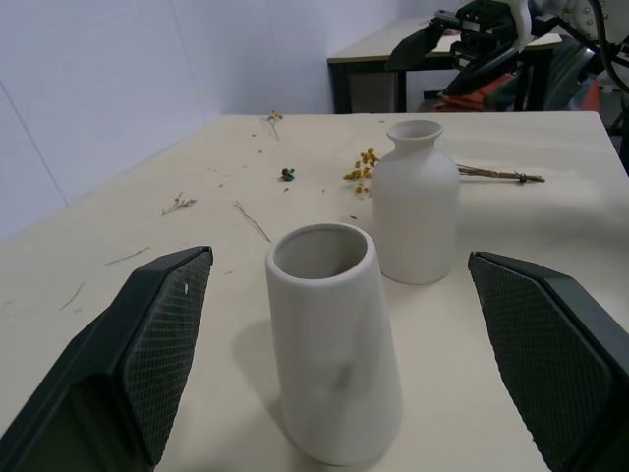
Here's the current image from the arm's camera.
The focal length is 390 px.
<question>the depth at the spot at (288, 132)? No need to be exact. Write numbers in words.</question>
<answer>eighty centimetres</answer>
<question>I'm wondering how far the spot at (218, 197) is from the spot at (621, 52). No need to be exact. Write numbers in words.</question>
<answer>forty-nine centimetres</answer>
<question>I want to know how far the spot at (621, 52) is from the camera. No need to be exact. Write numbers in words.</question>
<answer>thirty-five centimetres</answer>
<question>How far is the spot at (288, 132) from the spot at (556, 292)? No need to be exact. Write numbers in words.</question>
<answer>seventy-seven centimetres</answer>
<question>From the camera, how far is the spot at (446, 240)? No need to be exact. Write numbers in words.</question>
<answer>thirty-five centimetres</answer>
